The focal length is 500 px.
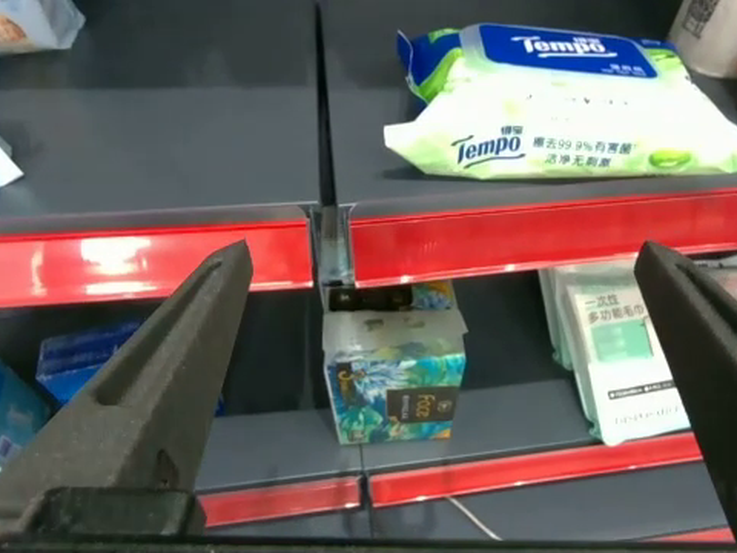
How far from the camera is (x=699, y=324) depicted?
93mm

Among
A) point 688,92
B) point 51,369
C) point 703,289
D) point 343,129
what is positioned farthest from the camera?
point 51,369

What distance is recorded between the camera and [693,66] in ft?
1.266

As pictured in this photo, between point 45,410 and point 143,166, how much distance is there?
19.06 inches

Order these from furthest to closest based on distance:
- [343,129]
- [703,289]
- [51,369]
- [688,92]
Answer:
[51,369] > [343,129] > [688,92] > [703,289]

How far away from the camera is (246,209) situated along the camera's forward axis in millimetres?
280

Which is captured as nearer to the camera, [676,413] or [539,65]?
[539,65]

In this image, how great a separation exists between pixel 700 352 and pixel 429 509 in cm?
59.6

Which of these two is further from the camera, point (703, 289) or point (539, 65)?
point (539, 65)

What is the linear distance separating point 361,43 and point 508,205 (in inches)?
8.56

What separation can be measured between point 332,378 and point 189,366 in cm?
40.1

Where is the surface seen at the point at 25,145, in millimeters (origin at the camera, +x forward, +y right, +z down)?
(323, -207, -80)

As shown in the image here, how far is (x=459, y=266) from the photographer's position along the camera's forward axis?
11.51 inches

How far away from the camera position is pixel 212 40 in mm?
421

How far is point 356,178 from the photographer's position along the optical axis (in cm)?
30.0

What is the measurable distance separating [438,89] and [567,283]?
408 mm

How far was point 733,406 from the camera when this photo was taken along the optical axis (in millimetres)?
82

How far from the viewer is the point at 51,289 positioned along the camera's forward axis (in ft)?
0.927

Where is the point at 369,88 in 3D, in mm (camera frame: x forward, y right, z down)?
(373, 1, -137)

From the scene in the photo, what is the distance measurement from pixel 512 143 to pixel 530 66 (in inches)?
1.60

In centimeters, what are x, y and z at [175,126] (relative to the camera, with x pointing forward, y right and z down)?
(33.6, -12.3, -9.6)

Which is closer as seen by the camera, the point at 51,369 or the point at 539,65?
the point at 539,65

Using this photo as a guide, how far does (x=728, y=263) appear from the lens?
720 mm
